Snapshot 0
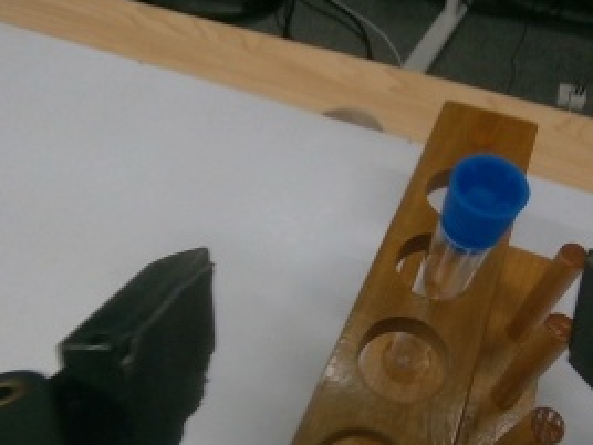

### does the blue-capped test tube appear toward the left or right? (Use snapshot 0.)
Right.

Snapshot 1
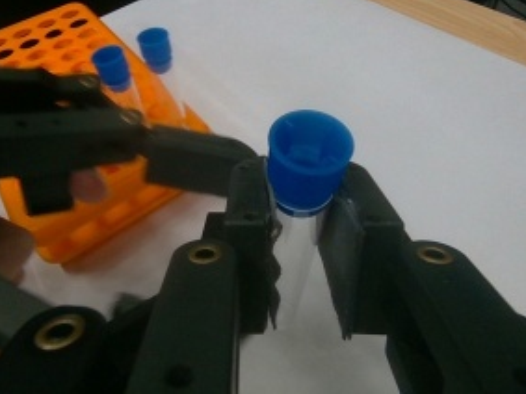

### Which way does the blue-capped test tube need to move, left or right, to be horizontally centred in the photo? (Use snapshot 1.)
Right.

